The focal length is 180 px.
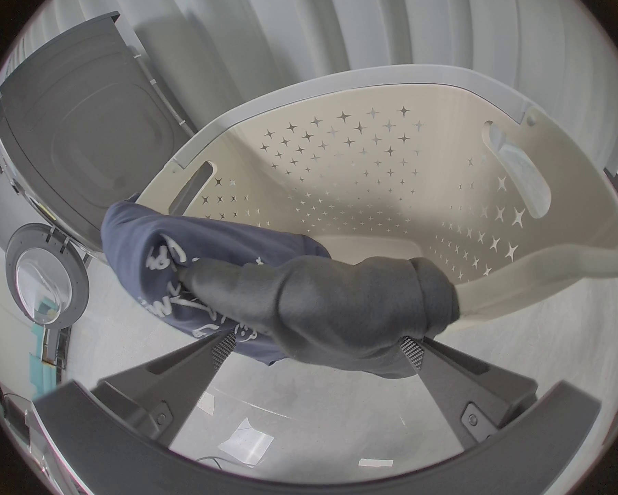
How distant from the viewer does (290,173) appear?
0.317 meters

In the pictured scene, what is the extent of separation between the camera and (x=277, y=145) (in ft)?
0.881

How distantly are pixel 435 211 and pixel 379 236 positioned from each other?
169 millimetres

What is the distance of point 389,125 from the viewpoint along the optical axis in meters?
0.197

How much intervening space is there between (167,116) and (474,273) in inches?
27.78

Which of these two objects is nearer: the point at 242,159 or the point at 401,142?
the point at 401,142

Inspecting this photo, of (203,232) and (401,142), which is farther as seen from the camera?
(401,142)

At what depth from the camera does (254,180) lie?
314mm

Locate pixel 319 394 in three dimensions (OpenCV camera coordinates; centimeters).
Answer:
(2.0, 28.9, 29.0)

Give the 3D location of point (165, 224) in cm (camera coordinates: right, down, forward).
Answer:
(-8.7, -1.3, 8.9)

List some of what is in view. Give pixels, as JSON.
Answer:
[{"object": "dark grey garment", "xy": [353, 302]}]

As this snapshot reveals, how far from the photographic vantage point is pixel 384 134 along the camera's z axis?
0.209 meters

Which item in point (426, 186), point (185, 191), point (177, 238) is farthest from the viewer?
point (185, 191)

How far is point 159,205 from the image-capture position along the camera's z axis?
17.8 cm

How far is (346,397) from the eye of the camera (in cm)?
27.3

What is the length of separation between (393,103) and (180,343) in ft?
2.495

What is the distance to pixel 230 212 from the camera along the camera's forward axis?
0.284 m

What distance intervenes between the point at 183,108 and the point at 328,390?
2.824 feet
